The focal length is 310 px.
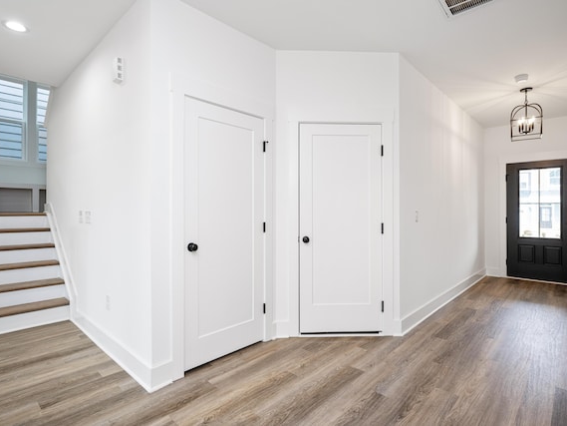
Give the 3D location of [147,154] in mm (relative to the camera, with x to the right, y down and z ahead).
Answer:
(-942, -408, 2159)

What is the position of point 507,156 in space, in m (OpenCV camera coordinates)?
(4.02, -1.02, 5.65)

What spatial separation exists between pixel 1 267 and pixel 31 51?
2257 millimetres

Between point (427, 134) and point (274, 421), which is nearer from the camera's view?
point (274, 421)

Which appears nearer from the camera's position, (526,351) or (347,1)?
(347,1)

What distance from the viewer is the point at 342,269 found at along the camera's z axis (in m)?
3.09

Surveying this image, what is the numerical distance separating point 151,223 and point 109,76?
1469 millimetres

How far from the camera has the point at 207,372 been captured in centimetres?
234

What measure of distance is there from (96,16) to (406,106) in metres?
2.89

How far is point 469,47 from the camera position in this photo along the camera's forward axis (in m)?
2.98

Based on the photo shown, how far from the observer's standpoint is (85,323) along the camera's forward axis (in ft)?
10.0

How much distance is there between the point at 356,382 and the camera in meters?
2.22

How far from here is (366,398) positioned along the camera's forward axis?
2.04 metres

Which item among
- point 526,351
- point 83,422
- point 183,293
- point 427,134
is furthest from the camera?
point 427,134

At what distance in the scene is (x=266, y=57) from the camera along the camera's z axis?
2.91m

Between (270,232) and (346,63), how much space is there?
182 centimetres

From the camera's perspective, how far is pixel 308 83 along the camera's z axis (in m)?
3.04

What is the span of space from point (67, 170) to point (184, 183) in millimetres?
2167

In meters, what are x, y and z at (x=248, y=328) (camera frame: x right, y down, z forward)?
(-0.31, 1.02, 2.76)

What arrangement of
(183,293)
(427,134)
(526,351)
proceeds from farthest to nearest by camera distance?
(427,134) → (526,351) → (183,293)

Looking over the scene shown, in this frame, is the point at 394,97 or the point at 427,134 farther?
the point at 427,134

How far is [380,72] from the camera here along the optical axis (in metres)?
3.09

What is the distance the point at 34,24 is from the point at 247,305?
9.72 feet
